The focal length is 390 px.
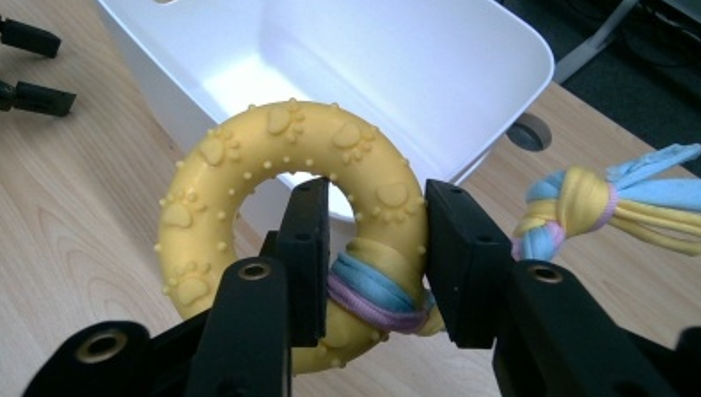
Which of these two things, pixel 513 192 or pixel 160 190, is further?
pixel 513 192

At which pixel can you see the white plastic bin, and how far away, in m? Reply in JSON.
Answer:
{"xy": [432, 64], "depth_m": 0.300}

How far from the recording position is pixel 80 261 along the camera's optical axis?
278 mm

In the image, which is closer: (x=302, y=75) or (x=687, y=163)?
(x=302, y=75)

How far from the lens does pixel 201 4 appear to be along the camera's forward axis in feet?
1.018

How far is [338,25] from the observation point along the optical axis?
0.348 metres

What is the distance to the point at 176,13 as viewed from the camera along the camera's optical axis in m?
0.300

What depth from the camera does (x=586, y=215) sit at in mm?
95

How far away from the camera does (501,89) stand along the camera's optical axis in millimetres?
267

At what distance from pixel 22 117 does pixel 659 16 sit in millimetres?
2110

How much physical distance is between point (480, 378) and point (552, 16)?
5.483 feet

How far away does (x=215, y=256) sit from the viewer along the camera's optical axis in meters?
0.096

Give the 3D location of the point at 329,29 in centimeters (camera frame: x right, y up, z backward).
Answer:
(-2.0, 15.8, -35.8)

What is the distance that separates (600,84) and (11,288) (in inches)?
65.36

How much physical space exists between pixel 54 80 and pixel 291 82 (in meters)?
0.219

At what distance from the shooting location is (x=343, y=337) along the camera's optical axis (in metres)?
0.088

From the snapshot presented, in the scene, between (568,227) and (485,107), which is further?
(485,107)

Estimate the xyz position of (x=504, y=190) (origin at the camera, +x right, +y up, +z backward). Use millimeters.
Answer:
(140, 7, -351)
